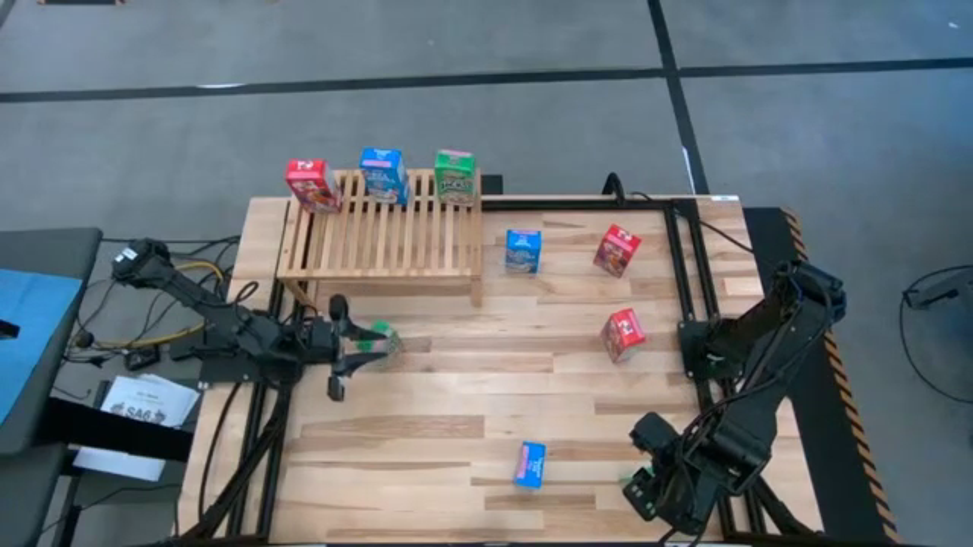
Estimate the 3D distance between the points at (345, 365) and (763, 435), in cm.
62.0
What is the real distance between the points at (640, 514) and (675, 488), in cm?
11.2
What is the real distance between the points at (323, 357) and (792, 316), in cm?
70.1
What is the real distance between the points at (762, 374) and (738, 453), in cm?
10.1
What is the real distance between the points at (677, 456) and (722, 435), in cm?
12.2
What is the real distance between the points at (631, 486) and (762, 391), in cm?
23.6
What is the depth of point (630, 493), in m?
0.697
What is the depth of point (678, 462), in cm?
67.9
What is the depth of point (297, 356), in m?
0.826
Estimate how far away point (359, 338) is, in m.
0.881
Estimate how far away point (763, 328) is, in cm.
79.7
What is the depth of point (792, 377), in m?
0.592
